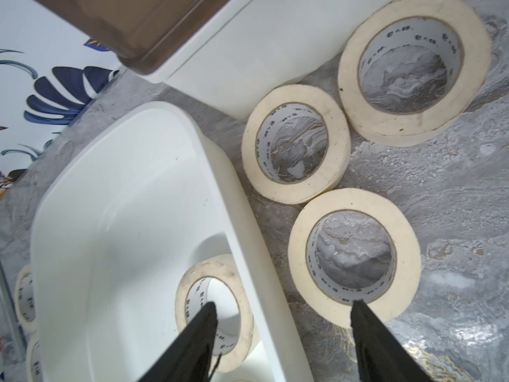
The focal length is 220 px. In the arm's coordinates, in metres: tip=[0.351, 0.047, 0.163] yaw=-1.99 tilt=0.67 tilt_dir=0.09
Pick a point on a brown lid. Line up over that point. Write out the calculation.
Brown lid: at (143, 29)
Going straight down, the gripper lands at: (338, 256)
Error right in the picture ~ -0.100 m
Error up in the picture ~ 0.154 m
Picture right, in the arm's axes = (cos(yaw), sin(yaw)) = (cos(-1.99), sin(-1.99)) = (-0.407, -0.913)
Picture up, in the arm's axes = (-sin(yaw), cos(yaw)) = (0.913, -0.407)
Move = error right * picture right + error up * picture up = -0.100 * (-0.407, -0.913) + 0.154 * (0.913, -0.407) = (0.181, 0.029) m
Goal = tip + move = (0.351, 0.047) + (0.181, 0.029) = (0.532, 0.076) m
Length of the move = sqrt(0.181**2 + 0.029**2) = 0.183 m
Lined up to begin with (within 0.02 m)? 0.183 >= 0.02, so no
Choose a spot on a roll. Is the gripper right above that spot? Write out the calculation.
Roll: at (290, 102)
Going straight down, the gripper lands at: (338, 256)
Error right in the picture ~ -0.039 m
Error up in the picture ~ 0.150 m
Picture right, in the arm's axes = (cos(yaw), sin(yaw)) = (cos(-1.99), sin(-1.99)) = (-0.407, -0.913)
Picture up, in the arm's axes = (-sin(yaw), cos(yaw)) = (0.913, -0.407)
Move = error right * picture right + error up * picture up = -0.039 * (-0.407, -0.913) + 0.150 * (0.913, -0.407) = (0.153, -0.025) m
Goal = tip + move = (0.351, 0.047) + (0.153, -0.025) = (0.504, 0.022) m
Length of the move = sqrt(0.153**2 + (-0.025)**2) = 0.155 m
Lined up (within 0.02 m)? 0.155 >= 0.02, so no
